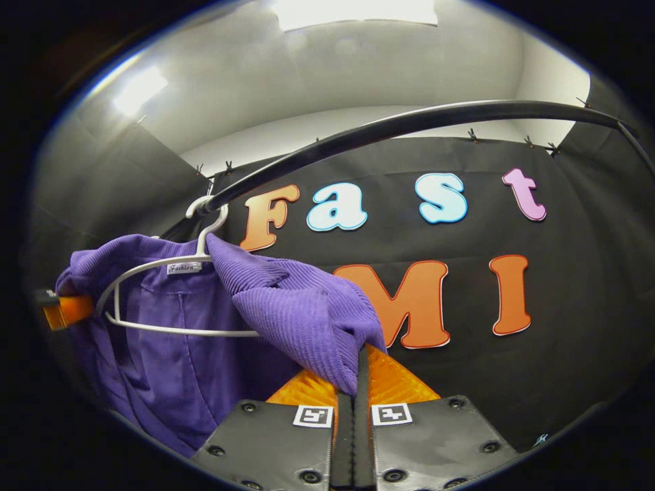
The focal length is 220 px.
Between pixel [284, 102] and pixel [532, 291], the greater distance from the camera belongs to pixel [284, 102].
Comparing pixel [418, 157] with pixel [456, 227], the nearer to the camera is pixel [456, 227].
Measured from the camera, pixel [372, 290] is 68.8 cm away.
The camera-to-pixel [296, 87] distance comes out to 149.5 cm.
